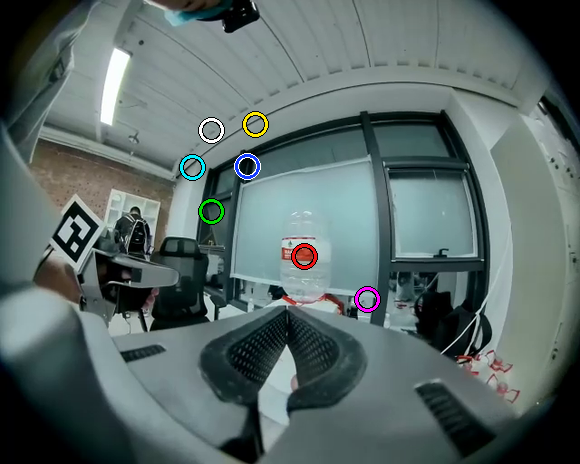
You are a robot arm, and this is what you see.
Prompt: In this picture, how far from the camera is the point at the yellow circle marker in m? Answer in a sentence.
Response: Relative to the camera, the point at the yellow circle marker sits at a depth of 1.36m.

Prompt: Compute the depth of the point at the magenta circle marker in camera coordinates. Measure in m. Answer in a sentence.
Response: The point at the magenta circle marker appears at a camera distance of 1.03m.

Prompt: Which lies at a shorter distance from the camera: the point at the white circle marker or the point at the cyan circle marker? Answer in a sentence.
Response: Comparing the point at the white circle marker with the point at the cyan circle marker, the nearer to the camera is the point at the white circle marker.

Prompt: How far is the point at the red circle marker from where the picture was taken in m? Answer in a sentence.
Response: The image puts the point at the red circle marker at a depth of 0.55m.

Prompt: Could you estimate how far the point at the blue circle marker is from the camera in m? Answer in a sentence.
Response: By my estimate, the point at the blue circle marker is 1.78m from the camera.

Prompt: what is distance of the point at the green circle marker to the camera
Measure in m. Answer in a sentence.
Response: The distance from the camera to the point at the green circle marker is 2.00m.

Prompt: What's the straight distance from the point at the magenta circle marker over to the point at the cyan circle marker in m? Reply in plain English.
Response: Straight-line distance, the point at the magenta circle marker to the point at the cyan circle marker: 3.18m.

